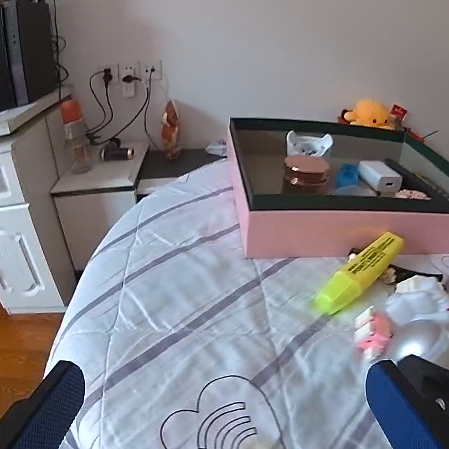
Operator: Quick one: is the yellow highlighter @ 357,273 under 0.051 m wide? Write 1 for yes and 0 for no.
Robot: 1
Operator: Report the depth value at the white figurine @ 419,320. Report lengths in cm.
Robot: It's roughly 18.7 cm from the lens.
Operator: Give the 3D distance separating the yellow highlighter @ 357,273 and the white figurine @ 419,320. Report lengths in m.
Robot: Roughly 0.071 m in a straight line.
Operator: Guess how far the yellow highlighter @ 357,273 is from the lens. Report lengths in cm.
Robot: Roughly 24.8 cm.
